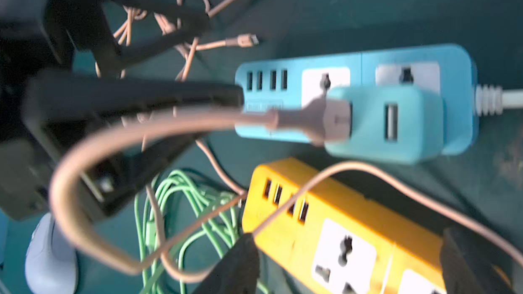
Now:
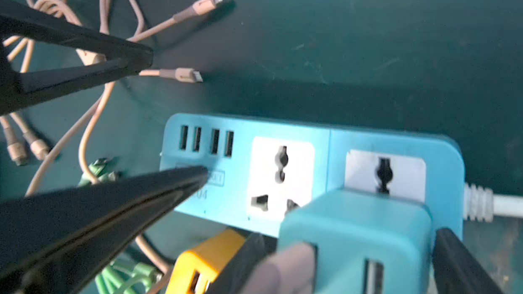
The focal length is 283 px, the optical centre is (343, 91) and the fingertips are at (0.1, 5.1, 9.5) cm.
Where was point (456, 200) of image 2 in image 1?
[466, 91]
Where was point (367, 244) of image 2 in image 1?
[386, 94]
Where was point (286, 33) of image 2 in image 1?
out of view
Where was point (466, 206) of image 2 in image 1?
[478, 102]
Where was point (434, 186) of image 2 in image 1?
[447, 82]
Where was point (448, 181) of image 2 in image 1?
[458, 76]
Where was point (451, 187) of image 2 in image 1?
[461, 80]
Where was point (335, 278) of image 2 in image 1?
[365, 121]
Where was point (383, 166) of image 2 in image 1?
[405, 75]
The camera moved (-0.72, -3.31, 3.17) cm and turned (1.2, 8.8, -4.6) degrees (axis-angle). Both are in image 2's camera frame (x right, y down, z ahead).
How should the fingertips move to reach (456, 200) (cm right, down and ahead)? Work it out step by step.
In image 1: (466, 91)
Lens distortion: small, but non-square pixels can throw off triangulation
Depth by eye ≈ 10.5 cm
Right of the camera ≈ 4.2 cm
Down from the camera ≈ 3.8 cm
From the fingertips = (right, down, depth) - fingertips = (4.2, 3.8, 10.5) - (0.1, 5.1, 9.5) = (4.1, -1.3, 1.0) cm
Would the fingertips close on that exact spot? maybe
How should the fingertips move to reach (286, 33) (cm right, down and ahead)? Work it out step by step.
In image 1: out of view, so can't triangulate
Depth by eye ≈ 18.0 cm
Right of the camera ≈ -3.6 cm
Down from the camera ≈ -3.5 cm
From the fingertips = (right, down, depth) - fingertips = (-3.6, -3.5, 18.0) - (0.1, 5.1, 9.5) = (-3.7, -8.6, 8.5) cm
Would the fingertips close on that exact spot? no
